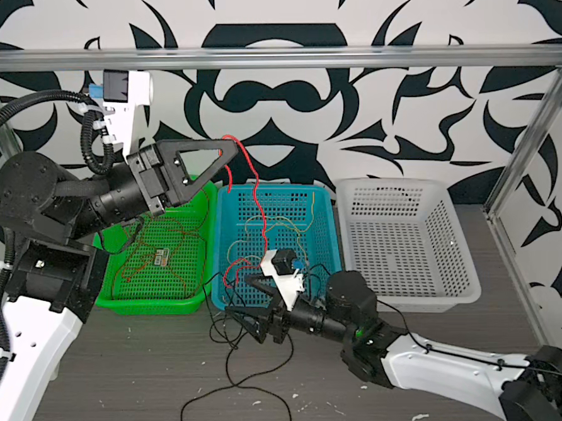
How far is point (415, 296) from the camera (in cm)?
106.8
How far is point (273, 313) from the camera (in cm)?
72.2
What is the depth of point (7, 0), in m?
0.880
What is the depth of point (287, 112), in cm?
108.2
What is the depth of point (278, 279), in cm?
70.7
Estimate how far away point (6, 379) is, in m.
0.427
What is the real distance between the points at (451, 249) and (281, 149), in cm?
45.5
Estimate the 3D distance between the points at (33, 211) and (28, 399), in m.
0.175
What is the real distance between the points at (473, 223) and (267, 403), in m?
0.745
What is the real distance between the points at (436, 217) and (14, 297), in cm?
97.9
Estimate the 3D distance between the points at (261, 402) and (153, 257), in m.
0.436
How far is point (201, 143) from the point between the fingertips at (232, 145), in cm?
3.3
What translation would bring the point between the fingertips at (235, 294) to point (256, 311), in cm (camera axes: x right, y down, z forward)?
3.2, 2.0, -6.9
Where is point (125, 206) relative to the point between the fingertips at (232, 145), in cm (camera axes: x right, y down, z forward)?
-10.9, 6.6, -1.4
